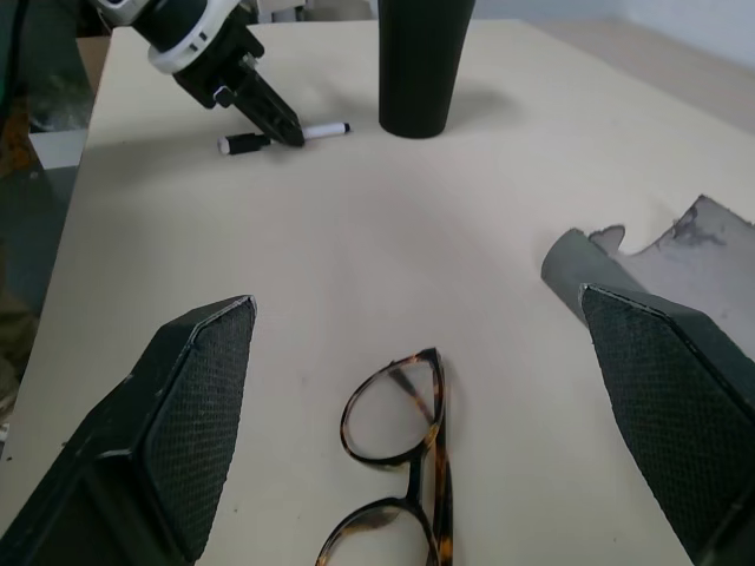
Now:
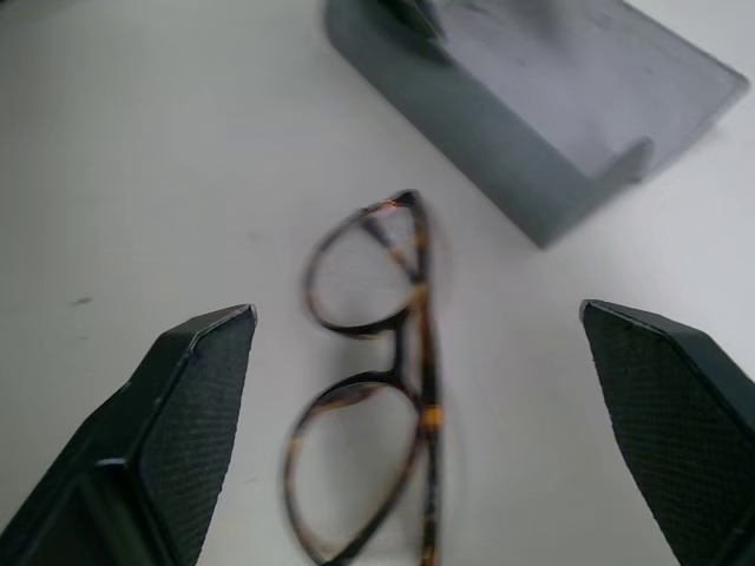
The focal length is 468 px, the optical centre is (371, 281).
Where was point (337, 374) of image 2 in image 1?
[364, 500]
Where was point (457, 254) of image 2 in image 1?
[469, 402]
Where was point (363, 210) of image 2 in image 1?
[392, 363]
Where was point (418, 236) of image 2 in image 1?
[436, 386]
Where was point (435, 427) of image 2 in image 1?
[445, 554]
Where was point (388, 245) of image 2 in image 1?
[412, 393]
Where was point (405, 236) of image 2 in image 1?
[426, 386]
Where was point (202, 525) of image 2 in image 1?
on the gripper
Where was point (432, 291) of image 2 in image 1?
[446, 433]
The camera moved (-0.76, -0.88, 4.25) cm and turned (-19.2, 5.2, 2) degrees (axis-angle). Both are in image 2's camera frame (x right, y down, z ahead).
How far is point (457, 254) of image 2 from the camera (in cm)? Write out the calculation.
Match in image 1: (469, 402)
Lens distortion: small
Without the rotation = (469, 402) rotated by (19.2, -5.2, -2) degrees = (424, 239)
Parallax in x = 424 - 457 = -33 px
Pixels from centre = 424 - 371 = 53 px
Depth = (focal length · move right - pixels from centre · move ahead) / parallax = (468 · (-0.76) - 53 · 4.25) / (-33) = (-355.68 - 225.25) / (-33) = -580.93 / (-33) = 17.6 cm
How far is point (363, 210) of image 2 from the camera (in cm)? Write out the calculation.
Match in image 1: (392, 363)
Lens distortion: small
Without the rotation = (392, 363) rotated by (19.2, -5.2, -2) degrees = (349, 205)
Parallax in x = 349 - 363 = -14 px
Pixels from centre = 349 - 371 = -22 px
Depth = (focal length · move right - pixels from centre · move ahead) / parallax = (468 · (-0.76) - (-22) · 4.25) / (-14) = (-355.68 - (-93.5)) / (-14) = -262.18 / (-14) = 18.7 cm
